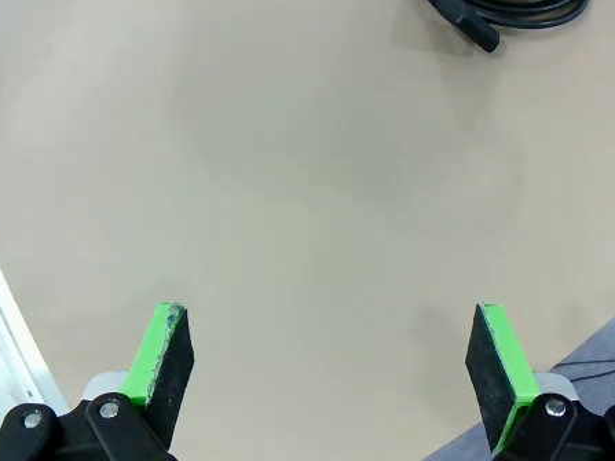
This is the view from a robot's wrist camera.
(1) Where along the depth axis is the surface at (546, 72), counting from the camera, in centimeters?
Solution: roughly 29.8 cm
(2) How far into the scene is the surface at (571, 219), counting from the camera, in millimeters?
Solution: roughly 288 mm
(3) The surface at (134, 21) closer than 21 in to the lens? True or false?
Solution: true
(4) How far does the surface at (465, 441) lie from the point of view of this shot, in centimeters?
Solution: roughly 109.2 cm
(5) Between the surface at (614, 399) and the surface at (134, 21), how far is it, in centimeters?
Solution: roughly 130.6 cm
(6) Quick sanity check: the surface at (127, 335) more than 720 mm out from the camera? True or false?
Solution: false
